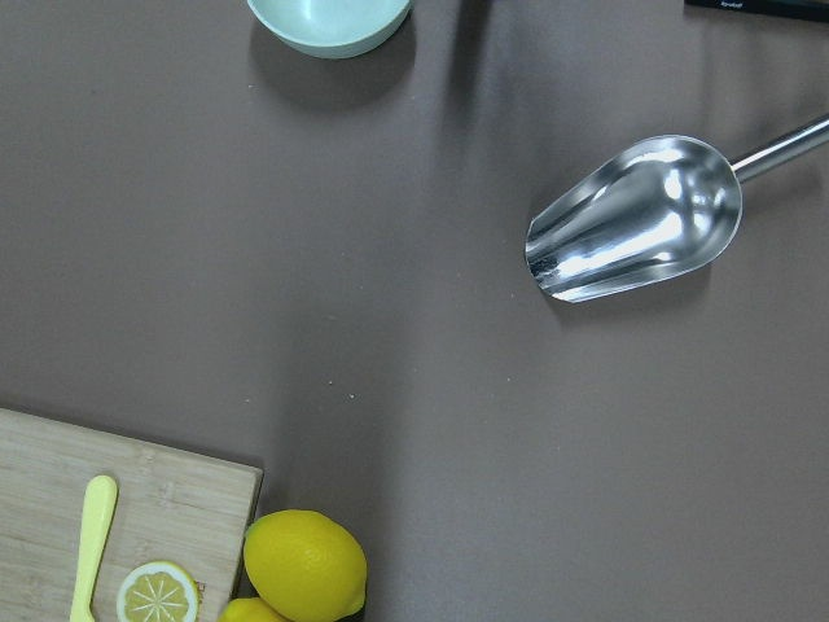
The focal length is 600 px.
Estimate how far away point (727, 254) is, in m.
0.446
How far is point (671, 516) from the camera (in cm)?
42.9
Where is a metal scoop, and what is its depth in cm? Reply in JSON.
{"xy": [654, 214], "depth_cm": 42.7}
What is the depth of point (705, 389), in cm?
43.6
